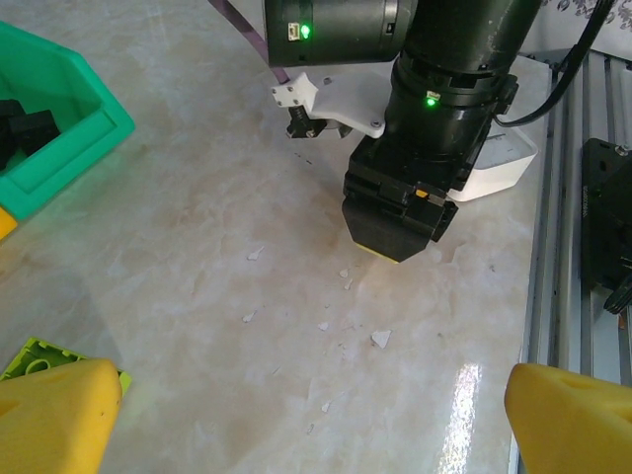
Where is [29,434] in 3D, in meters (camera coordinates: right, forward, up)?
(-0.048, 0.066, -0.033)

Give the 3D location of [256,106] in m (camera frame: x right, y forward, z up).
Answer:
(-0.056, 0.407, 0.141)

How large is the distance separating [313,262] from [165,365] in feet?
0.43

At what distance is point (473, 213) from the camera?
1.170 feet

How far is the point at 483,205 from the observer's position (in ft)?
1.19

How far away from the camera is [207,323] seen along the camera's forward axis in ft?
0.90

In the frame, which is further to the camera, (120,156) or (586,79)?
(586,79)

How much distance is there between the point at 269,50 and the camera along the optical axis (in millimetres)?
162

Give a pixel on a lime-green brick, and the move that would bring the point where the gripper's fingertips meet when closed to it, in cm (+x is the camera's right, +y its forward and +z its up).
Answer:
[39, 357], offset (-16.5, 14.1, -3.8)

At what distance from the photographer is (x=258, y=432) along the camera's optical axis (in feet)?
0.79

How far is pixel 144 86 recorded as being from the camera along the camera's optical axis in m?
0.41

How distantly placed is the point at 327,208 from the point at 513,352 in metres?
0.18

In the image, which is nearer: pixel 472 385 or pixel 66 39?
pixel 472 385

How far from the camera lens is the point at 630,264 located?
329 millimetres

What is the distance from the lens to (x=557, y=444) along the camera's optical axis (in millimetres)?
76

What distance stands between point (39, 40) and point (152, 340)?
253 mm

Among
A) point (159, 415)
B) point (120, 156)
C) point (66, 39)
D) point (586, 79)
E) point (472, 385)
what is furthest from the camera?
point (586, 79)

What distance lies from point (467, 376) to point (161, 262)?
240 mm
